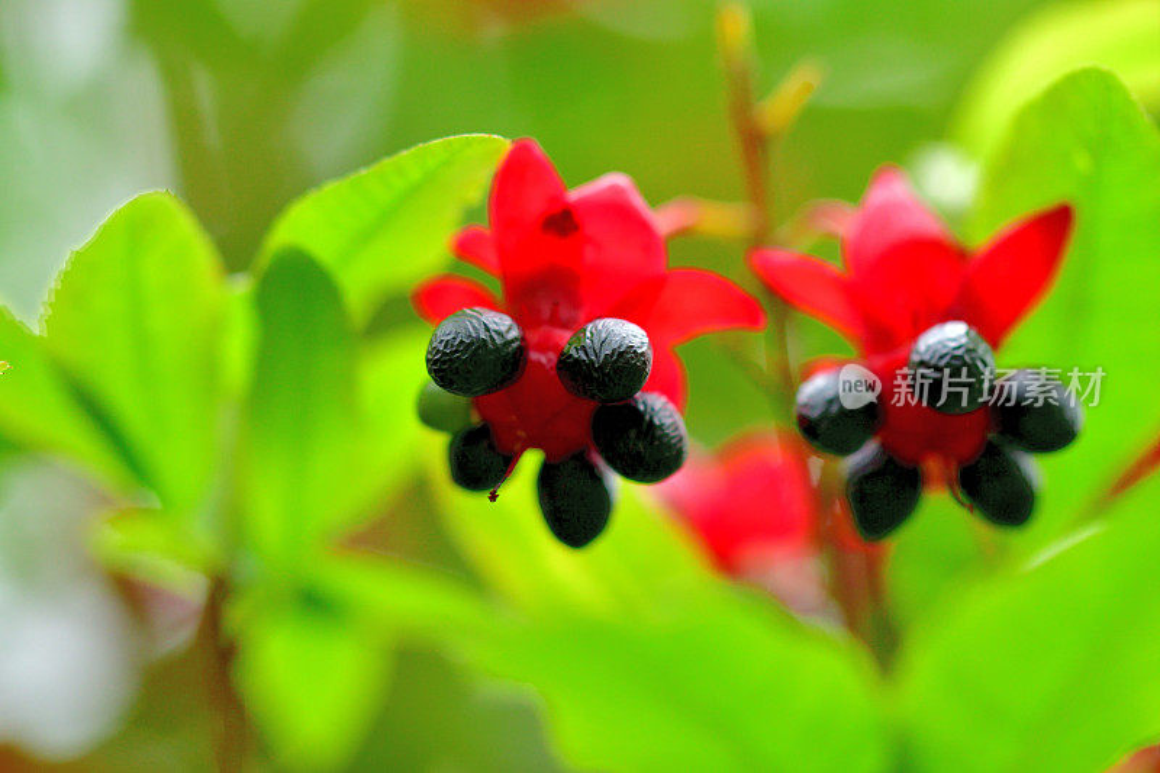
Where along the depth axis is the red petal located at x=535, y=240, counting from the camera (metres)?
0.146 metres.
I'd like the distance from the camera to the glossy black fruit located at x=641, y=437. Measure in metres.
0.142 metres.
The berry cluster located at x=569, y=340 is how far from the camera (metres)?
0.144 metres.
